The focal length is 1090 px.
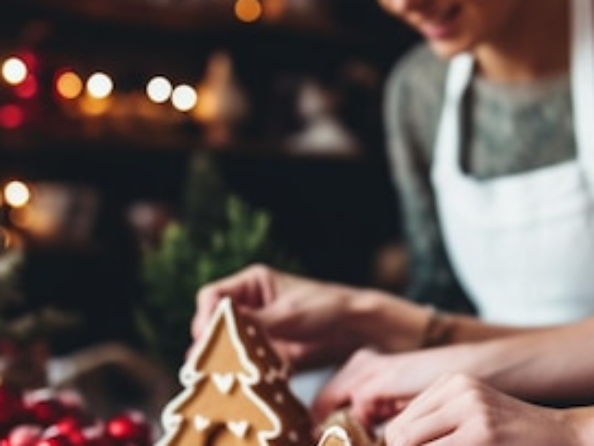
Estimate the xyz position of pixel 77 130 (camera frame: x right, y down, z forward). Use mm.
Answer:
(-691, -291, 3553)

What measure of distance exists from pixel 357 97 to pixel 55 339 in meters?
1.55

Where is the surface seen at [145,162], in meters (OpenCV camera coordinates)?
(-0.53, -0.21, 3.95)

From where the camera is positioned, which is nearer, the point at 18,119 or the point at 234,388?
the point at 234,388

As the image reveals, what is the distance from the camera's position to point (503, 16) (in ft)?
6.13

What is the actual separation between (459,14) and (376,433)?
33.0 inches

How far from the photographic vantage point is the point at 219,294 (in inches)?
57.7

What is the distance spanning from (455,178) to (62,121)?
6.09ft

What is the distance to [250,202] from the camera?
4240mm

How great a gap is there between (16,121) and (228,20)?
2.85 feet

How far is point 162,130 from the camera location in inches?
147

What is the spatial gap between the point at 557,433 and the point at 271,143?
10.6 ft

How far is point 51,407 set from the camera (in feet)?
4.67

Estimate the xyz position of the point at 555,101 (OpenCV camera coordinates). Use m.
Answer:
(0.46, -0.21, 1.91)

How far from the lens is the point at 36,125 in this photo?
3.49 metres

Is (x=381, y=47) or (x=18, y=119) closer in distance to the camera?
(x=18, y=119)

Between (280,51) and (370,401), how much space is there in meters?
3.16

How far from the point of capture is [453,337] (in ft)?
5.20

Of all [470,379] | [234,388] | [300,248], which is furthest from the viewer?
[300,248]

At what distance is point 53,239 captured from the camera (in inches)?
138

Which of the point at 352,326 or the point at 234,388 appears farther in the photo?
the point at 352,326

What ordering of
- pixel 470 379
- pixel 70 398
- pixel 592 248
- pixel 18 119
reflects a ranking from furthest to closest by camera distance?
1. pixel 18 119
2. pixel 592 248
3. pixel 70 398
4. pixel 470 379

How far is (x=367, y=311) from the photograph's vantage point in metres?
1.56
